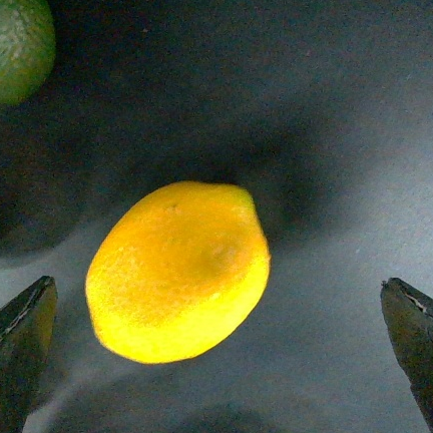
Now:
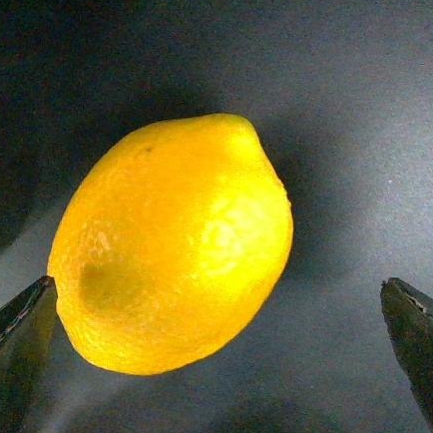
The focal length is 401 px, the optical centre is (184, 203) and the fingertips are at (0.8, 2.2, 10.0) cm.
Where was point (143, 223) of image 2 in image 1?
[162, 257]
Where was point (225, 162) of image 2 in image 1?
[225, 223]
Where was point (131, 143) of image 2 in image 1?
[163, 197]
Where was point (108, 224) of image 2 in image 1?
[138, 252]
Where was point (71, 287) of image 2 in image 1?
[106, 289]
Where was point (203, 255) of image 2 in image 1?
[199, 284]
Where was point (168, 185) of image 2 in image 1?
[184, 233]
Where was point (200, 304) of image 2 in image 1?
[192, 317]
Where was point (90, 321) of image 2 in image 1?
[112, 317]
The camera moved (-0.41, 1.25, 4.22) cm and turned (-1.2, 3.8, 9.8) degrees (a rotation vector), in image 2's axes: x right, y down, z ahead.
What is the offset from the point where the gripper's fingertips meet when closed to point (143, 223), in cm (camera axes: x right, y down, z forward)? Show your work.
Match in image 1: (162, 257)
Lens distortion: small
Corrected for the turn = (162, 257) rotated by (1.2, -3.8, -9.8) degrees = (144, 254)
Parallax in y = 254 - 223 = 31 px
Pixels from centre = 254 - 203 = 51 px
Depth = (focal length * move down - pixels from centre * move ahead) / parallax = (401 * 1.25 - 51 * 4.22) / 31 = (501.25 - 215.22) / 31 = 286.03 / 31 = 9.2 cm
Right of the camera = (x - centre x) * depth / focal length = (143 - 184) * 9.2 / 401 = -0.9 cm
Down from the camera = (y - centre y) * depth / focal length = (223 - 203) * 9.2 / 401 = 0.5 cm
Offset = (right, down, depth) - fingertips = (-0.9, 0.5, 9.2) - (0.8, 2.2, 10.0) = (-1.7, -1.7, -0.8) cm
Between the fingers? no
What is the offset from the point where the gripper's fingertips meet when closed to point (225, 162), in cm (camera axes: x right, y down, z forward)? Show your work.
Match in image 1: (225, 223)
Lens distortion: small
Corrected for the turn = (225, 223) rotated by (1.2, -3.8, -9.8) degrees = (200, 210)
Parallax in y = 210 - 162 = 48 px
Pixels from centre = 210 - 203 = 7 px
Depth = (focal length * move down - pixels from centre * move ahead) / parallax = (401 * 1.25 - 7 * 4.22) / 48 = (501.25 - 29.54) / 48 = 471.71 / 48 = 9.8 cm
Right of the camera = (x - centre x) * depth / focal length = (225 - 184) * 9.8 / 401 = 1.0 cm
Down from the camera = (y - centre y) * depth / focal length = (162 - 203) * 9.8 / 401 = -1.0 cm
Offset = (right, down, depth) - fingertips = (1.0, -1.0, 9.8) - (0.8, 2.2, 10.0) = (0.2, -3.2, -0.2) cm
Between the fingers? no
